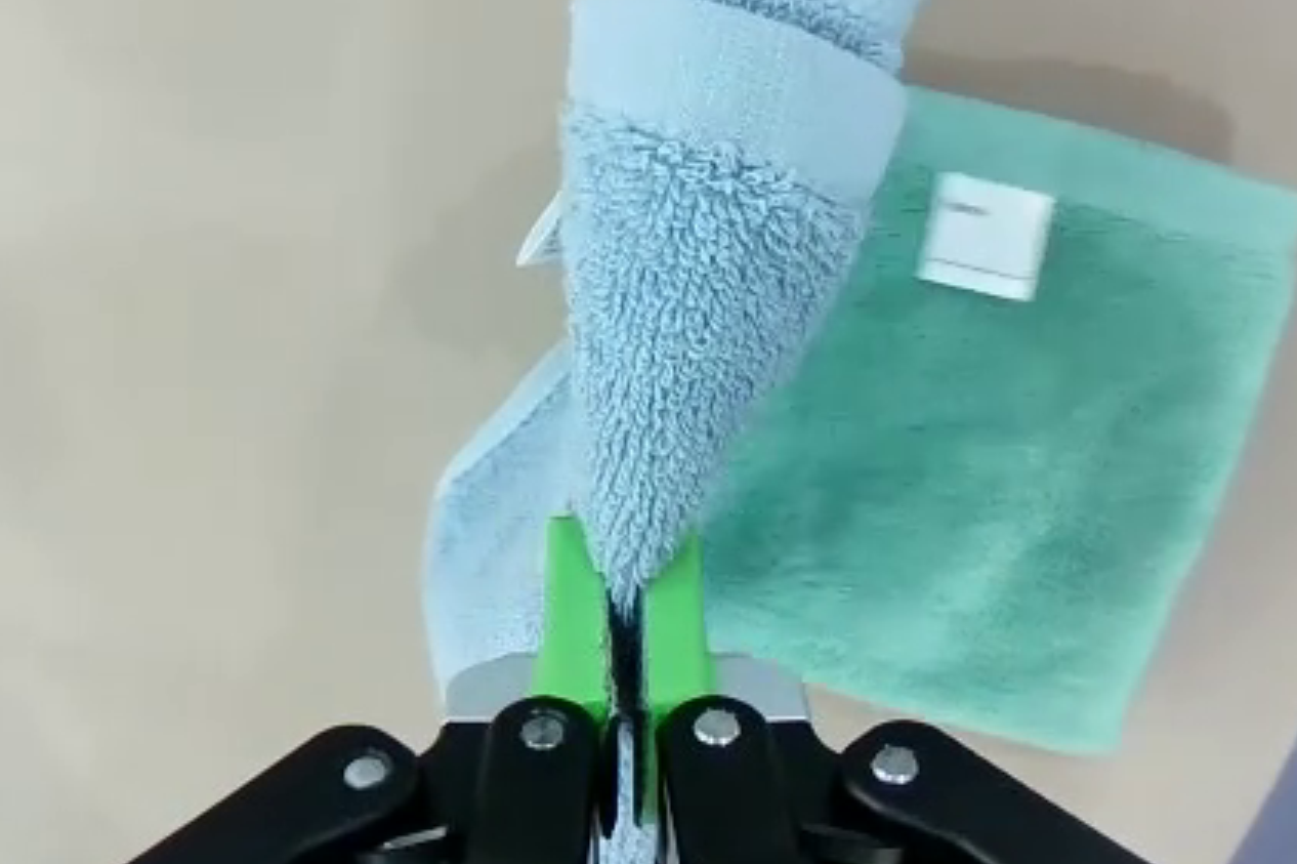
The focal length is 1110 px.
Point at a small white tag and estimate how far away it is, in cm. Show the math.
Position in the image: (988, 225)
Edges: (972, 291), (996, 186)
Size in pixels = √((996 - 972)² + (291 - 186)²) = 108 px
Actual size ≈ 3.0 cm
Depth = focal length · actual size / size in pixels = 1110 · 3.0 / 108 = 30.8 cm
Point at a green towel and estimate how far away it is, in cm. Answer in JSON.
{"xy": [960, 521], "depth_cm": 31.0}
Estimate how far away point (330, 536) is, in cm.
40.2
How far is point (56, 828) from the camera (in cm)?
47.6
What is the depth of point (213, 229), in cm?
39.7
